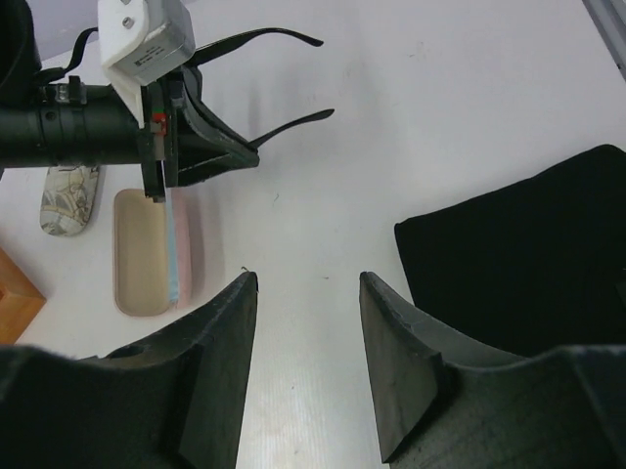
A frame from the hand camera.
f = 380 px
Is the spot at pixel x=546, y=212 more distant from the camera than 200 millimeters? Answer: Yes
Is the spot at pixel x=213, y=392 more distant from the camera than 50 millimeters? Answer: Yes
Is the spot at pixel x=550, y=40 more distant from the camera than 250 millimeters? Answer: Yes
Is the spot at pixel x=264, y=424 more distant from the camera than 700 millimeters? Answer: No
Is the spot at pixel x=608, y=19 more distant from the camera than 200 millimeters? Answer: Yes
Is the spot at pixel x=544, y=102 more distant from the camera than 860 millimeters? Answer: No
